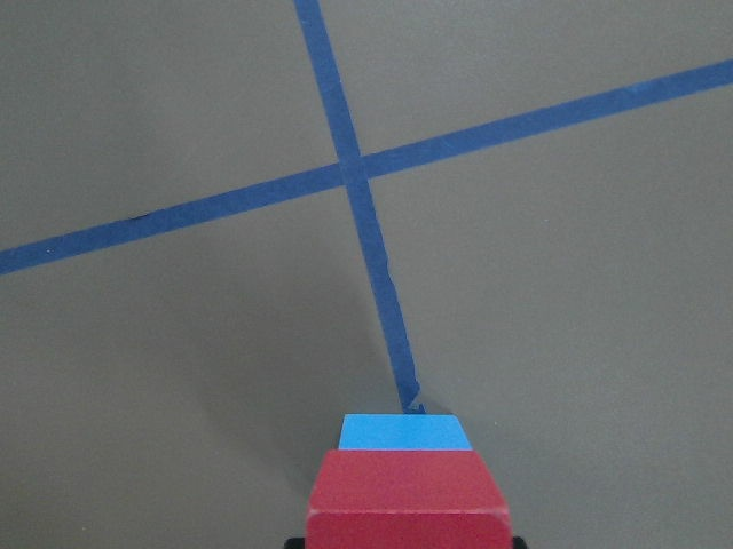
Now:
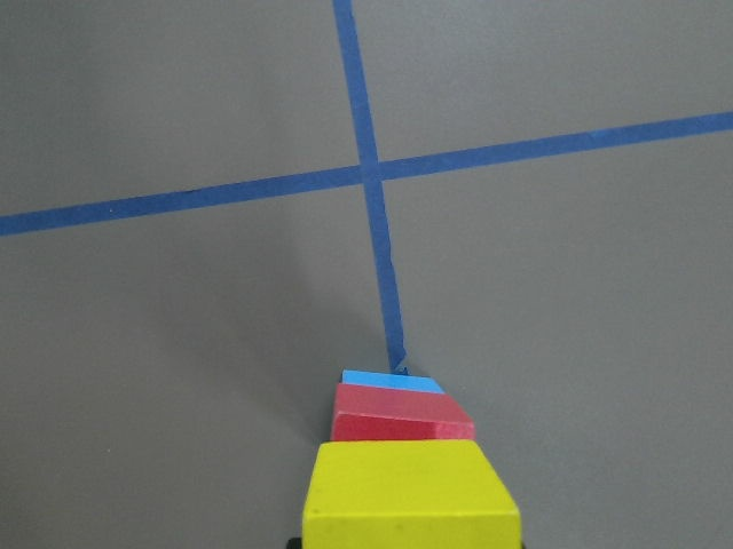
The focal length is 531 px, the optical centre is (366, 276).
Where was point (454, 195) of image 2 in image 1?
[460, 186]
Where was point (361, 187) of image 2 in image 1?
[343, 189]
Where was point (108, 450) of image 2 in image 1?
[81, 529]
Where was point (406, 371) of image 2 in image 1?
[421, 408]
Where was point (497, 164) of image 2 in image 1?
[512, 141]
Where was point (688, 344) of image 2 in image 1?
out of view
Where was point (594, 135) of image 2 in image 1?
[635, 90]
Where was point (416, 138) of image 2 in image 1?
[405, 121]
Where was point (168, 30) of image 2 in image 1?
[89, 24]
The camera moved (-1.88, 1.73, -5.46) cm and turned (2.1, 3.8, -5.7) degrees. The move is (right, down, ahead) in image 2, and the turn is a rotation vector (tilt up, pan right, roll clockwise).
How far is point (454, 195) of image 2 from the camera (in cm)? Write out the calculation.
Same point in image 1: (460, 186)
Lens distortion: small
Without the rotation = (460, 186) rotated by (-2.1, -3.8, 5.7) degrees = (431, 215)
Disparity in x = 431 - 454 = -23 px
Pixels from centre = 431 - 366 = 65 px
Depth = (focal length · move right - pixels from centre · move ahead) / disparity = (531 · (-1.88) - 65 · (-5.46)) / (-23) = (-998.28 - (-354.9)) / (-23) = -643.38 / (-23) = 28.0 cm
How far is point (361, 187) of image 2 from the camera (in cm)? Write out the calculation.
Same point in image 1: (343, 189)
Lens distortion: small
Without the rotation = (343, 189) rotated by (-2.1, -3.8, 5.7) degrees = (316, 205)
Disparity in x = 316 - 361 = -45 px
Pixels from centre = 316 - 366 = -50 px
Depth = (focal length · move right - pixels from centre · move ahead) / disparity = (531 · (-1.88) - (-50) · (-5.46)) / (-45) = (-998.28 - 273) / (-45) = -1271.28 / (-45) = 28.3 cm
